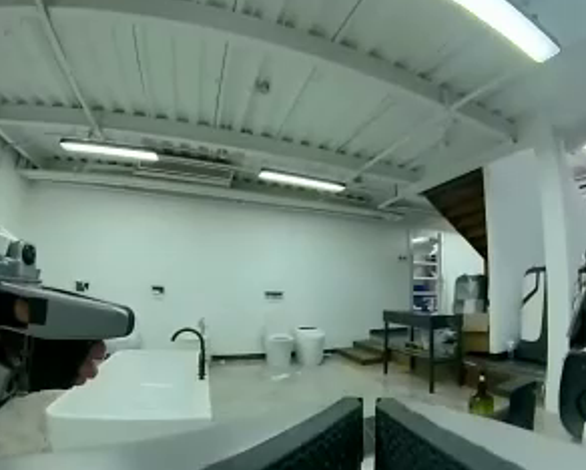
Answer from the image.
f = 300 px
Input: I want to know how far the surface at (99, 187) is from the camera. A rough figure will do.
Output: 4.41 metres
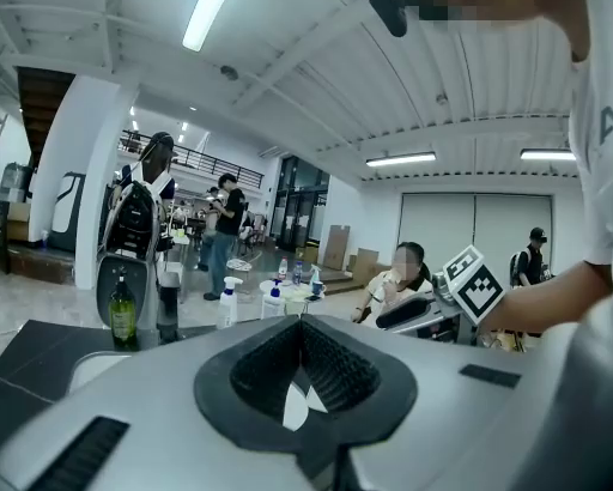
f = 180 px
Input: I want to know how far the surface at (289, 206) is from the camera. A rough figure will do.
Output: 5.54 metres
